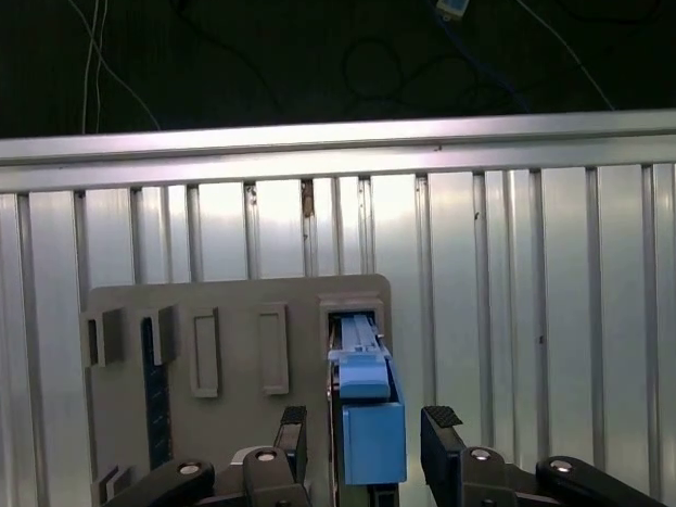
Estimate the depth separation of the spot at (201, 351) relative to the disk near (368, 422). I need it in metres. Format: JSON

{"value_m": 0.143}

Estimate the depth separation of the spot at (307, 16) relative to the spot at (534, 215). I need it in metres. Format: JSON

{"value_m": 0.805}

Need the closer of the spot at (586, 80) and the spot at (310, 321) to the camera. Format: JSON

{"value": "spot at (310, 321)"}

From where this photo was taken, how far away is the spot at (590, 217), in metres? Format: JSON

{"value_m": 0.300}

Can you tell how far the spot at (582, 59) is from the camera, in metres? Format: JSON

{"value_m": 1.113}

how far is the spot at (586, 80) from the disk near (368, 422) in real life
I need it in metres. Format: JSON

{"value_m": 1.269}

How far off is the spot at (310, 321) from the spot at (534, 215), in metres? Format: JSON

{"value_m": 0.172}

